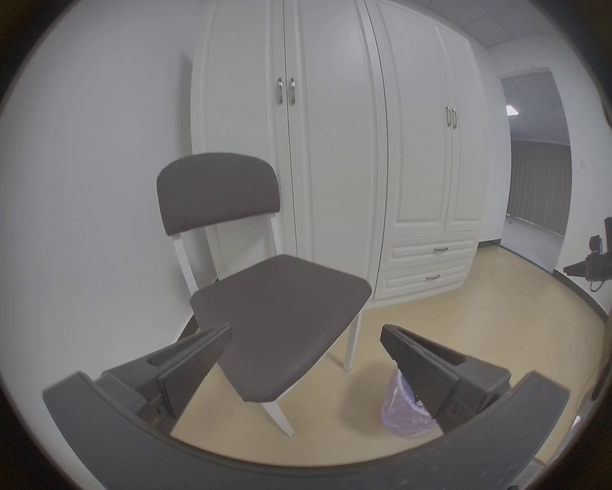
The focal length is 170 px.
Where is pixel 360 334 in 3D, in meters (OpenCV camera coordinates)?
(0.277, 0.443, 0.737)

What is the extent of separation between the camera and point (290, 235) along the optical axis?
0.694m

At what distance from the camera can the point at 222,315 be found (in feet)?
1.087

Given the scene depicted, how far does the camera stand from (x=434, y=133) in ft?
1.798

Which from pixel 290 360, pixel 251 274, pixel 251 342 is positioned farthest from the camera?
pixel 251 274

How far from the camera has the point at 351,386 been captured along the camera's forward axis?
50.1 cm

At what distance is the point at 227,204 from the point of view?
448 mm

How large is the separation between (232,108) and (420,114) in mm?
791

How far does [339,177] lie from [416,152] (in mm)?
384

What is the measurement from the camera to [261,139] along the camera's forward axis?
0.544 meters

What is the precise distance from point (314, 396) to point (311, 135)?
0.971m

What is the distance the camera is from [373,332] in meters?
0.738

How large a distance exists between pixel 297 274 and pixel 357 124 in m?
0.603

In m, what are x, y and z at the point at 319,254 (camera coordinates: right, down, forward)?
(0.067, 0.041, 0.736)

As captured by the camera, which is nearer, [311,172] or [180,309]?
[311,172]

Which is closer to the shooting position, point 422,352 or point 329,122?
point 422,352

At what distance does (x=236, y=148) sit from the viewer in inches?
21.58

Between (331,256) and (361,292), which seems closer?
(361,292)

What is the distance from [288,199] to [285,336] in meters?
0.501

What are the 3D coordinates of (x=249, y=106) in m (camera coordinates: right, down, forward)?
(-0.206, -0.524, 0.488)

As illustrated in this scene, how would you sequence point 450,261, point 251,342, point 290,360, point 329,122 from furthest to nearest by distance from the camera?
point 450,261 → point 329,122 → point 251,342 → point 290,360

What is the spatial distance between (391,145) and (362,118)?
165 millimetres

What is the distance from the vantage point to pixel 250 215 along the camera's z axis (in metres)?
0.527
